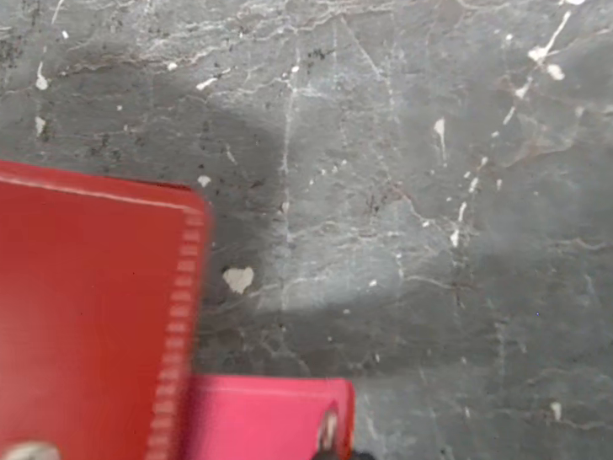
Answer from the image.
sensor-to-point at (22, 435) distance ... 11.3cm
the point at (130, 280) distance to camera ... 11.9cm
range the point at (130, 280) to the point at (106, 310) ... 0.7cm
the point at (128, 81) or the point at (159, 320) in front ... the point at (159, 320)
